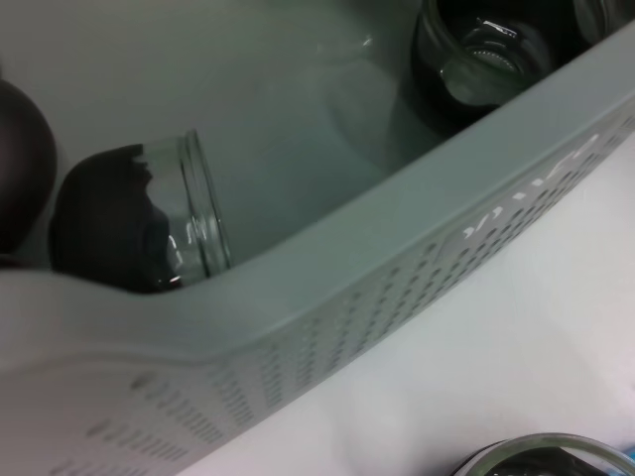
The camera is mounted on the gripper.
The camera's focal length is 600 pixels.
Is it the case that pixel (408,453) lies farther from the camera than pixel (278,40)?
nope
Estimate how far from the lens pixel (345,60) is. (Unit: meters) Number only.
0.284
what is distance of pixel (166,74) to the camera
(Unit: meters) Number only.
0.277
Let me know the depth of pixel (173,120). (Unit: meters) Number only.
0.268
What's the camera's distance to pixel (530,70) in meters? Number only.
0.270
What distance separates pixel (279,140) from the camera in meters? Number only.
0.266
